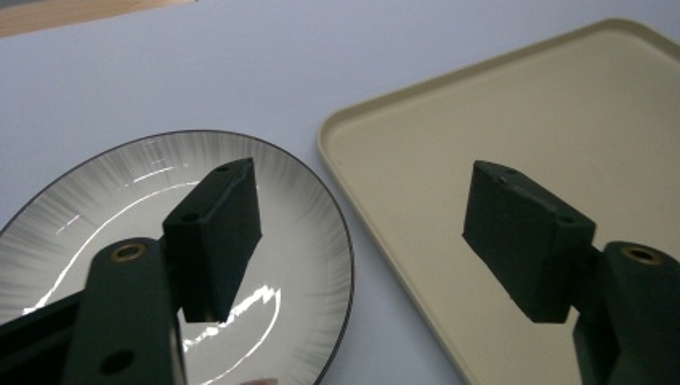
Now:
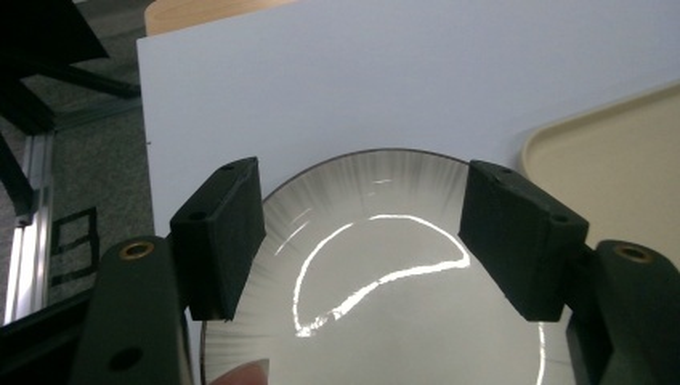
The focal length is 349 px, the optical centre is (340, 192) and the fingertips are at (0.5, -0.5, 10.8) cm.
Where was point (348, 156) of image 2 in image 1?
[148, 139]
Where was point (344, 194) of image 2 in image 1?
[148, 173]
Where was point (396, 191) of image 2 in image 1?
[199, 167]
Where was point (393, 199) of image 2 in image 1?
[198, 176]
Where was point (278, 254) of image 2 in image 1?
[66, 228]
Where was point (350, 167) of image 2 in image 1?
[152, 149]
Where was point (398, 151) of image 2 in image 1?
[197, 133]
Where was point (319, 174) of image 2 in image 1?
[118, 155]
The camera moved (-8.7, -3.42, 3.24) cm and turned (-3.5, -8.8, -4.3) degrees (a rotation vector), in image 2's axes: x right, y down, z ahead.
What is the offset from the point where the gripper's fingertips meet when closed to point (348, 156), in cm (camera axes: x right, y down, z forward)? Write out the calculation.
Same point in image 1: (148, 139)
Lens distortion: small
Without the rotation = (148, 139) rotated by (3.5, 8.8, 4.3) degrees = (216, 110)
Disparity in x = 216 - 348 = -132 px
Pixels from centre = 216 - 340 = -124 px
Depth = (focal length * move right - pixels from centre * move ahead) / disparity = (349 * (-8.7) - (-124) * 3.24) / (-132) = (-3036.3 - (-401.76)) / (-132) = -2634.54 / (-132) = 20.0 cm
Right of the camera = (x - centre x) * depth / focal length = (348 - 340) * 20.0 / 349 = 0.5 cm
Down from the camera = (y - centre y) * depth / focal length = (156 - 192) * 20.0 / 349 = -2.1 cm
From the fingertips = (right, down, depth) - fingertips = (0.5, -2.1, 20.0) - (0.5, -0.5, 10.8) = (0.0, -1.6, 9.2) cm
Would closing now pinch that exact spot? no
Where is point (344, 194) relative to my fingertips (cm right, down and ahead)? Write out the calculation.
Same point in image 1: (148, 173)
Lens distortion: small
Without the rotation = (148, 173) rotated by (3.5, 8.8, 4.3) degrees = (214, 142)
Disparity in x = 214 - 344 = -130 px
Pixels from centre = 214 - 340 = -126 px
Depth = (focal length * move right - pixels from centre * move ahead) / disparity = (349 * (-8.7) - (-126) * 3.24) / (-130) = (-3036.3 - (-408.24)) / (-130) = -2628.06 / (-130) = 20.2 cm
Right of the camera = (x - centre x) * depth / focal length = (344 - 340) * 20.2 / 349 = 0.2 cm
Down from the camera = (y - centre y) * depth / focal length = (194 - 192) * 20.2 / 349 = 0.1 cm
From the fingertips = (right, down, depth) - fingertips = (0.2, 0.1, 20.2) - (0.5, -0.5, 10.8) = (-0.3, 0.6, 9.4) cm
Would closing now pinch that exact spot? no
